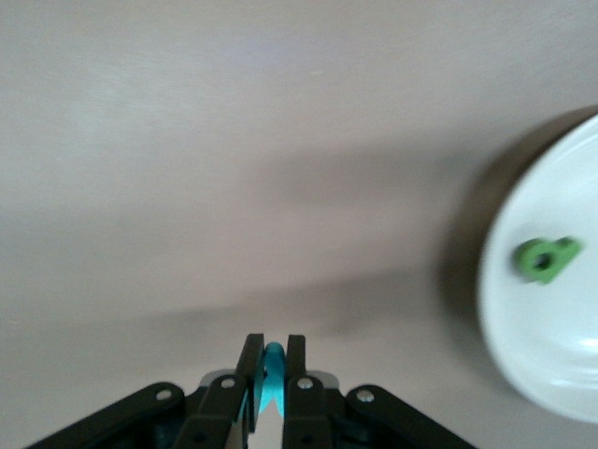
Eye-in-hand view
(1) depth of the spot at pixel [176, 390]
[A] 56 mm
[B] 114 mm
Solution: B
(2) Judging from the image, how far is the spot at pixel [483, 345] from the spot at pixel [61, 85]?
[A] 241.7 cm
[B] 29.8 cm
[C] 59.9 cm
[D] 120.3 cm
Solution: B
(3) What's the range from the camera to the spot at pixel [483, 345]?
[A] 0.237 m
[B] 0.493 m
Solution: A
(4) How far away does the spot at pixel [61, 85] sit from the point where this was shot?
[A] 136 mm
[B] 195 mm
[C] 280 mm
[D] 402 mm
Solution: B
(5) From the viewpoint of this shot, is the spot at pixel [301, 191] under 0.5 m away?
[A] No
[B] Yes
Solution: B
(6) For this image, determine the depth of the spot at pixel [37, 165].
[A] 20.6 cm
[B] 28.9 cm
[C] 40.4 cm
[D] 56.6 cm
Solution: A
